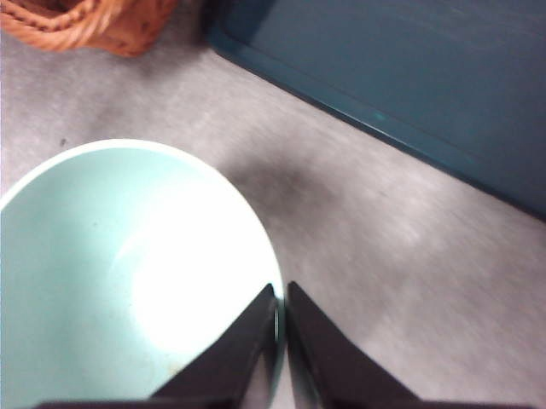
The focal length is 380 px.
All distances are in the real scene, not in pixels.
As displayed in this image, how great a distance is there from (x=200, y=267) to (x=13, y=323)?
75 mm

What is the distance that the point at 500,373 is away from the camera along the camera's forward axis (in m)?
0.17

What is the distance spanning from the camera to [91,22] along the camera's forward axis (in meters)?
0.18

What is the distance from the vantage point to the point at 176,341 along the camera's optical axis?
0.18m

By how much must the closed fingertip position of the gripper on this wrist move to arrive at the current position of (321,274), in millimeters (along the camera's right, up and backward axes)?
(20, -6, -70)

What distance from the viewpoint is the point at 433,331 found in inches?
7.01

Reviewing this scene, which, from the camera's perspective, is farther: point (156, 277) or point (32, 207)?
point (156, 277)

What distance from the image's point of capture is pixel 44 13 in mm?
202

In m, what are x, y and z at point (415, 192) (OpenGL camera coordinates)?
(0.068, 0.005, -0.193)

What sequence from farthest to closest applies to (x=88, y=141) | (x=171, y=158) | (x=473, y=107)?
(x=88, y=141)
(x=473, y=107)
(x=171, y=158)

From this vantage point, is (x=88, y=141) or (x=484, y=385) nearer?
(x=484, y=385)

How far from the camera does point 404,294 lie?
0.18m

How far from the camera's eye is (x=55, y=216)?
0.509 feet

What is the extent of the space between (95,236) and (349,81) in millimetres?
149

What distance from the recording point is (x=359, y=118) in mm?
201

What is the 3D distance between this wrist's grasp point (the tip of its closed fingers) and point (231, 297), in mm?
56

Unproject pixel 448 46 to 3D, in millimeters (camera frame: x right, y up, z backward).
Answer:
(88, 82, -203)

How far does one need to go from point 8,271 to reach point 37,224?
0.068 ft

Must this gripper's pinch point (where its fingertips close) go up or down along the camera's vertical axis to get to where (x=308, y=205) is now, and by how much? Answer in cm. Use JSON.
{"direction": "up", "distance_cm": 2.8}

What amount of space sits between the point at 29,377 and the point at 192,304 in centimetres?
6.7

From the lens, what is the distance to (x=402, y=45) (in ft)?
0.68

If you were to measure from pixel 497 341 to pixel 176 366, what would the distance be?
14.4cm

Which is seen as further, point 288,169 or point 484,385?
point 288,169

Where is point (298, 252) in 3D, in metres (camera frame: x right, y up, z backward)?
(0.009, -0.025, -0.198)

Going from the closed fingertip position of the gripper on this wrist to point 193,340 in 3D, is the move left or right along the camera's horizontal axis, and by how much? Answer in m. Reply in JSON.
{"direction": "left", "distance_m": 0.040}

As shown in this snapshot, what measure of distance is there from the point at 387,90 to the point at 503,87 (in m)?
0.06

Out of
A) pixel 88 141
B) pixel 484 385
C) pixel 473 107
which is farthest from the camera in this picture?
pixel 88 141
